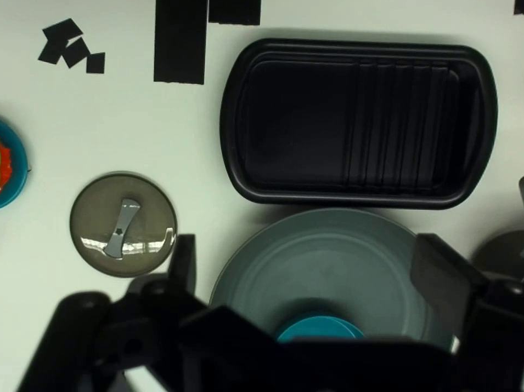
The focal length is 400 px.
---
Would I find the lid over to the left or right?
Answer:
left
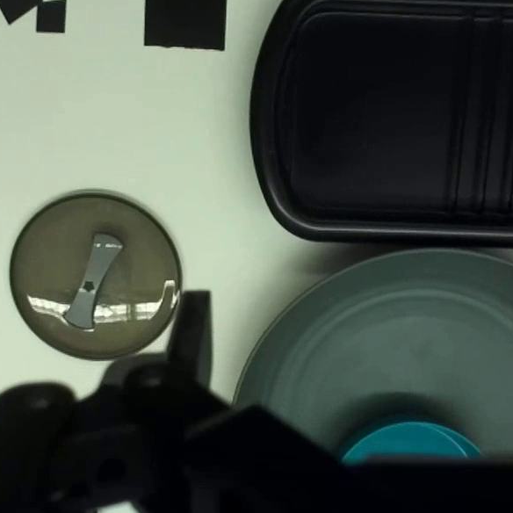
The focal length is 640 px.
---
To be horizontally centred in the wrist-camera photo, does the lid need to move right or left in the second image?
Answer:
right
